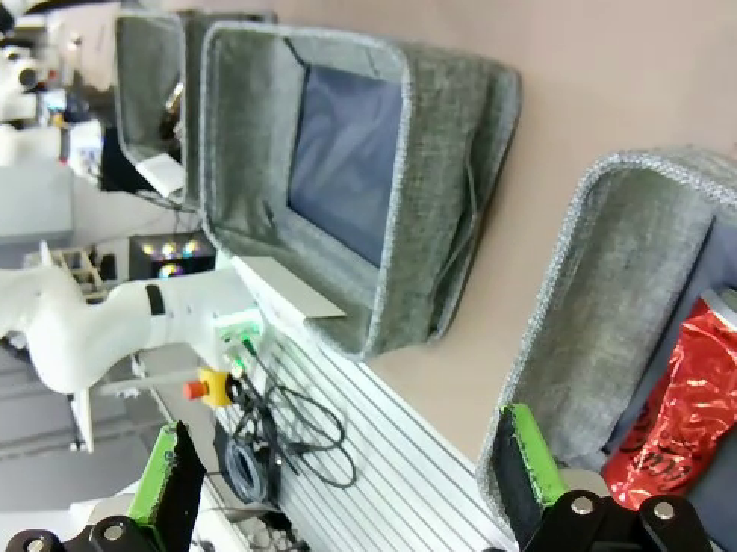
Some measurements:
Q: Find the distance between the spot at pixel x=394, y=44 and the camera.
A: Roughly 0.309m
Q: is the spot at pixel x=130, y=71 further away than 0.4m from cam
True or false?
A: True
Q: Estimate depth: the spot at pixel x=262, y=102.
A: Roughly 0.545m
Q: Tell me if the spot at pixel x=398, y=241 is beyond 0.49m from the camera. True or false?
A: False
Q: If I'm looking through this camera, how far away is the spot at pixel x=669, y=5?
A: Roughly 0.264m
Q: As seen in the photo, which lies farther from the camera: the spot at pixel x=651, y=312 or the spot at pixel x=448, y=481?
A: The spot at pixel x=448, y=481
